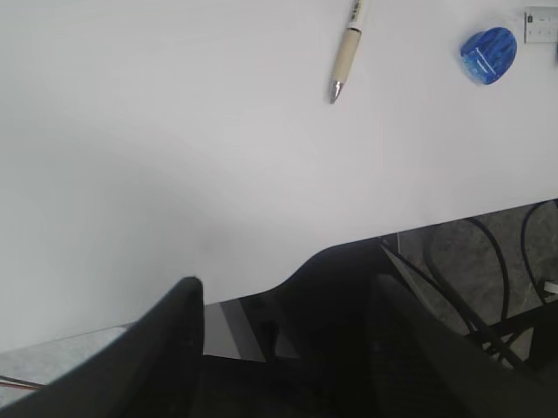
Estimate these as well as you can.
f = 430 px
how much do i slide the jaws over and up or down so they're lined up on the blue translucent pencil sharpener
Report lengths in centimeters. Answer in a sentence.

For a straight-on approach to the blue translucent pencil sharpener, shift the end effector 16.0 centimetres right and 5.5 centimetres up.

To center the gripper on the white pen, go left or right? Answer in a sentence.

To bring the tool in line with the white pen, nudge it right.

How far in front of the end effector tip, along its axis, is the white pen, in centimeters? Answer in a sentence.

Counting only the direction the gripper points, the white pen is ahead of the jaw tips by 23.5 centimetres.

